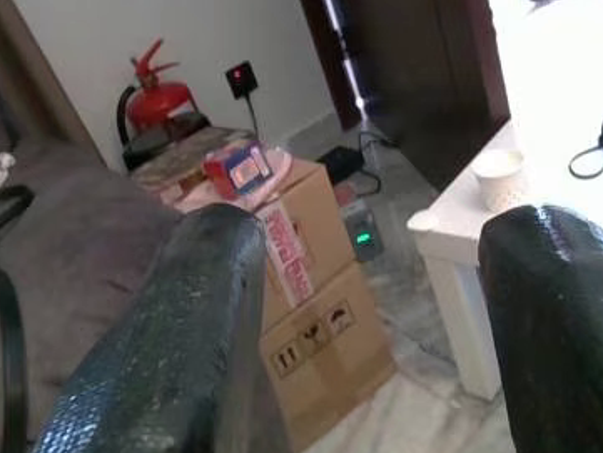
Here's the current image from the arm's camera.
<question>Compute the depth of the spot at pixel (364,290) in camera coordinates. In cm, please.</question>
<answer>109.2 cm</answer>
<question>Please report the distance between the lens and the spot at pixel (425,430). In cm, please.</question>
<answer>106.2 cm</answer>
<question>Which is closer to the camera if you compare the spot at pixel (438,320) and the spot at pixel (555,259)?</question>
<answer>the spot at pixel (555,259)</answer>
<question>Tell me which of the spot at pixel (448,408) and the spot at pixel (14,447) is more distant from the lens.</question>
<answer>the spot at pixel (448,408)</answer>
